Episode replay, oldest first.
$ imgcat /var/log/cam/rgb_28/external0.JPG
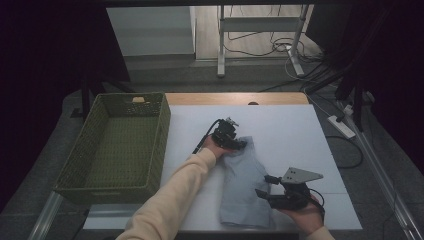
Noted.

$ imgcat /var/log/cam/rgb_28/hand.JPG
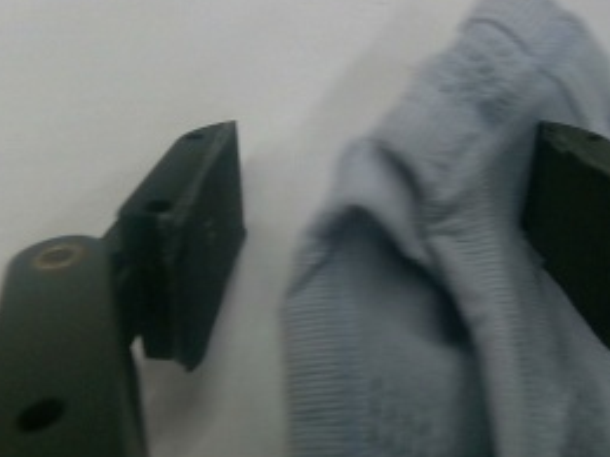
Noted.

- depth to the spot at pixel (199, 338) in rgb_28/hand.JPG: 8.1 centimetres
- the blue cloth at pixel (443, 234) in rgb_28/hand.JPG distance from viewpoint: 9.4 centimetres
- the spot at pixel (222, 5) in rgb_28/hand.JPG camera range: 12.6 centimetres
